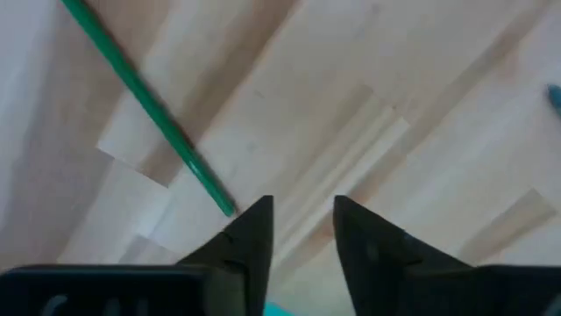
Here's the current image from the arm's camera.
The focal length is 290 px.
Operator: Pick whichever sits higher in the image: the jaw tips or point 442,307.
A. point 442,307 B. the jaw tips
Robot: B
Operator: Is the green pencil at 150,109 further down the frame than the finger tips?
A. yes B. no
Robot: B
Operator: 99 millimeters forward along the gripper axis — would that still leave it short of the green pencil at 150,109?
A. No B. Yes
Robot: A
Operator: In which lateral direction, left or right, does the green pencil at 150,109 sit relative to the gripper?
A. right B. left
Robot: B
